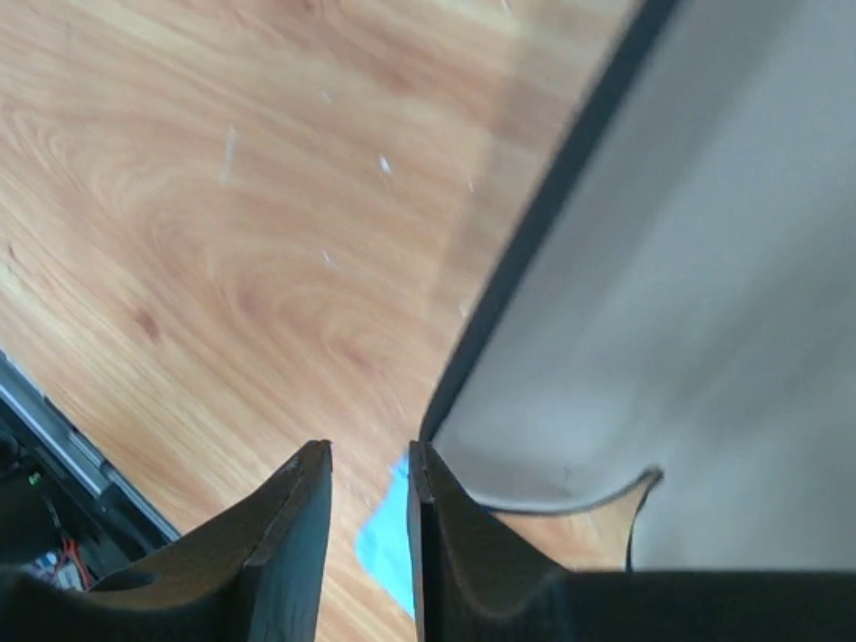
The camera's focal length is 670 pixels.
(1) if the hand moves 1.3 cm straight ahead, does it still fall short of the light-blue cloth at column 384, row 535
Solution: yes
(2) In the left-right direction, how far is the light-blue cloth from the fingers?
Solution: For the light-blue cloth: 0.2 cm right.
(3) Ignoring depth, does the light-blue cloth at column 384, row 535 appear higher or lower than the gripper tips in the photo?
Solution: The light-blue cloth at column 384, row 535 is lower in the photo.
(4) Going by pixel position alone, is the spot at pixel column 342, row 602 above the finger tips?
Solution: No.
